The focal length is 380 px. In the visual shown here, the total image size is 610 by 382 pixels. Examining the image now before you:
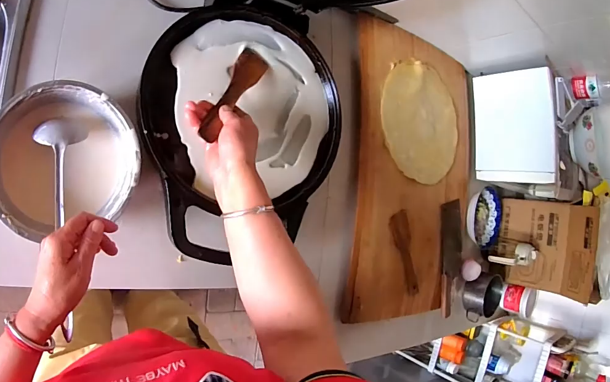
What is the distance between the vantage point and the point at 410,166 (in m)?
0.83

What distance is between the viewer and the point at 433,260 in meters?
0.91

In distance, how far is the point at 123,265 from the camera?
1.718 ft

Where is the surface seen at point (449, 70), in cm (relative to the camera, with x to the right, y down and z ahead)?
(41.2, -32.9, 95.5)

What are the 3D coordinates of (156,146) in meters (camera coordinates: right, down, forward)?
(-0.205, -0.065, 0.499)

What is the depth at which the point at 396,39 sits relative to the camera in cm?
84.3

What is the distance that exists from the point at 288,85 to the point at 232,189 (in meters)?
0.27

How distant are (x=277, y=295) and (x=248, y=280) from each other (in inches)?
1.56

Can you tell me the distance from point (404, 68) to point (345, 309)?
551mm

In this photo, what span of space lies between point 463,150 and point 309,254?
0.56 meters

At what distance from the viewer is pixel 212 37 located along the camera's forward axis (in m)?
0.56

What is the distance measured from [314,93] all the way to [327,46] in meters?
0.16

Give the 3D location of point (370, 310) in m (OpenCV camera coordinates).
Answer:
(0.152, 0.257, 0.803)

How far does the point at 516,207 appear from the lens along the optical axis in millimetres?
1119

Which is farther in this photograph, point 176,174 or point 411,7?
point 411,7

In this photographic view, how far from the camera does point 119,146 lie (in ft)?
1.61

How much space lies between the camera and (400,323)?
4.398 feet

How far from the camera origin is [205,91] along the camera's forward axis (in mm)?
547

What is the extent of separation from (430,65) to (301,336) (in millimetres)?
779
